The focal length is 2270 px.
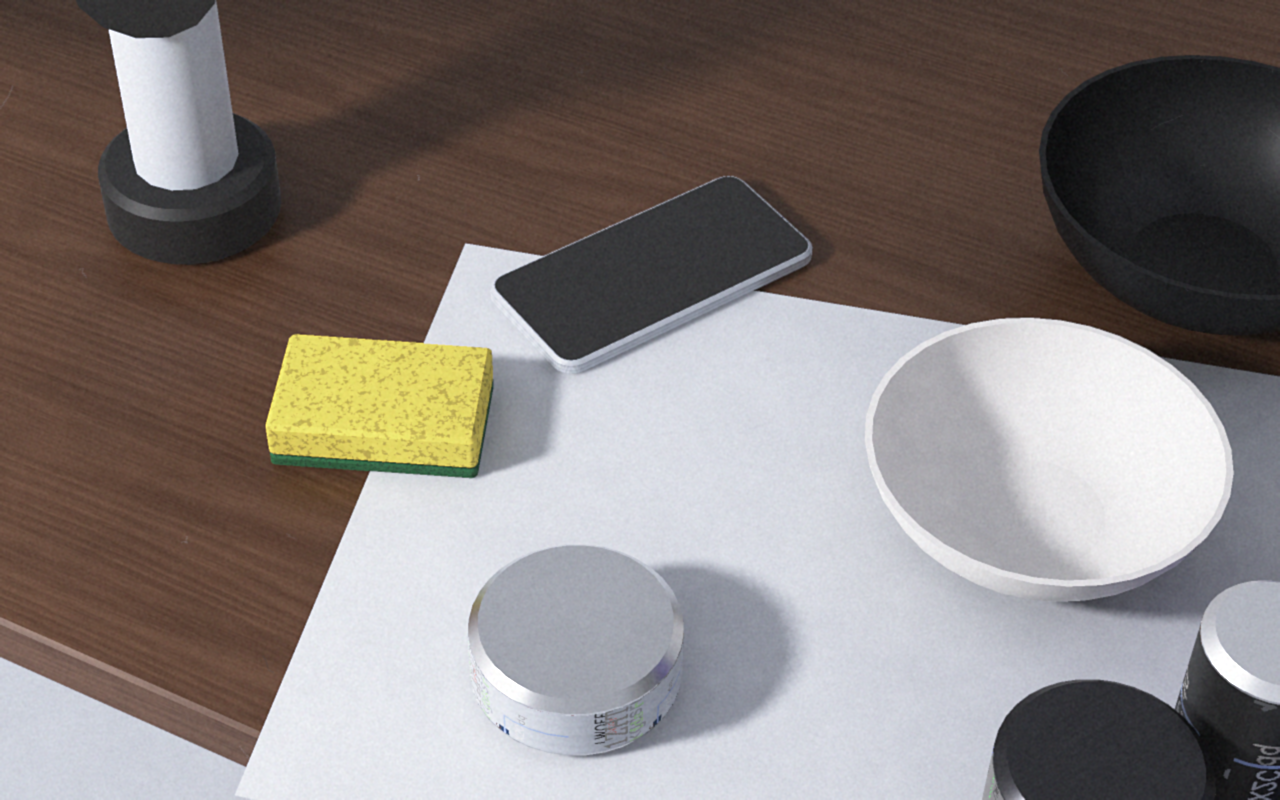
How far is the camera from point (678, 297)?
1.057 metres

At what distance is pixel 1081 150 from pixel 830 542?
0.858ft

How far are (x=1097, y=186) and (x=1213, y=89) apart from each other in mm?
77

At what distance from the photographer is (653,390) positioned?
1.026 m

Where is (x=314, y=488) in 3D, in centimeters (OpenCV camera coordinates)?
(-14.1, 3.8, 98.3)

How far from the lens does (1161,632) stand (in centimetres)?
93.3

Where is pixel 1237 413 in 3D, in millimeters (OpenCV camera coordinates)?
(269, 6, 1022)

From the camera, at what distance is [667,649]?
0.880m

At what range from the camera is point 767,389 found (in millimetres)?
1028

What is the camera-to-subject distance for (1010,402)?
39.49 inches

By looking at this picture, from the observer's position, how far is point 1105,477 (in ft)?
3.237

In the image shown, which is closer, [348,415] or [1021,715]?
[1021,715]

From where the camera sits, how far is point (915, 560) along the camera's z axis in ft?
3.145

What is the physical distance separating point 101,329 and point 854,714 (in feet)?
1.307

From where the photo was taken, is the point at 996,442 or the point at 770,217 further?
the point at 770,217

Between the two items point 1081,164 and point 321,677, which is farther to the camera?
point 1081,164

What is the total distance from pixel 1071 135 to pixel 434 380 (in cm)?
33.5

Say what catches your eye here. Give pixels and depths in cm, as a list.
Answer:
- bowl [1047,458]: 99.5 cm
- phone [649,273]: 106.8 cm
